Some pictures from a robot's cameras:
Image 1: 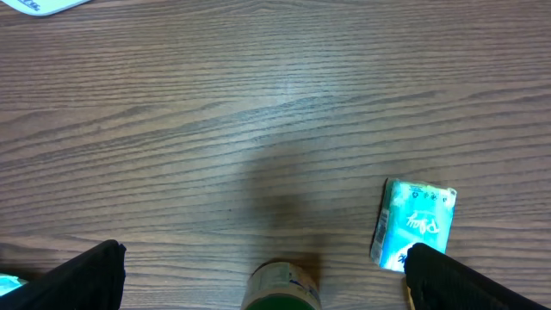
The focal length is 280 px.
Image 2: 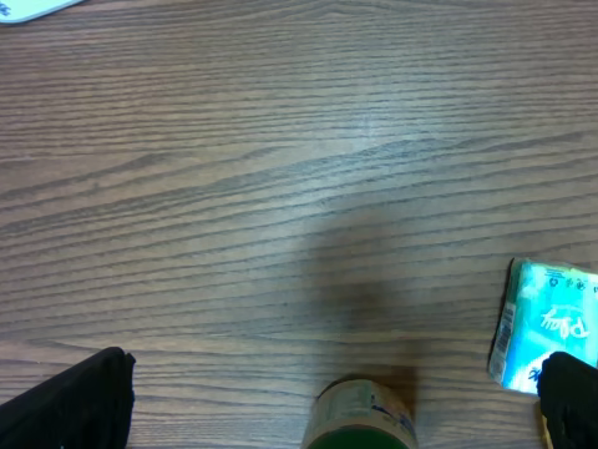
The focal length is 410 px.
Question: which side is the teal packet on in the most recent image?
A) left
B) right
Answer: B) right

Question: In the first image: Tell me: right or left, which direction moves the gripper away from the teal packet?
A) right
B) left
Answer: B) left

